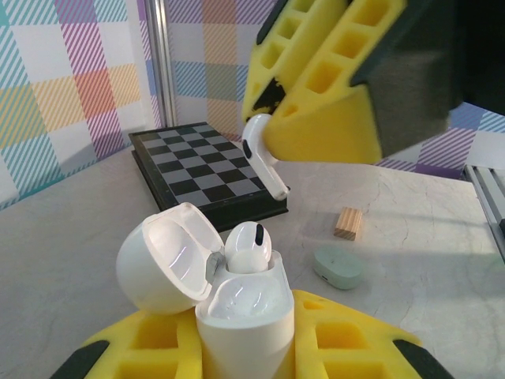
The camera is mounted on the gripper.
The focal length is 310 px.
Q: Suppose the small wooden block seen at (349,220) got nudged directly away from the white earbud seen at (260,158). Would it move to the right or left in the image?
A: Right.
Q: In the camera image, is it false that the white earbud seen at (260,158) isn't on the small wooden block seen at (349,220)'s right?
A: No.
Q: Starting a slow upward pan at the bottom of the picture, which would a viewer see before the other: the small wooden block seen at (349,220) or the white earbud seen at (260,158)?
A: The small wooden block.
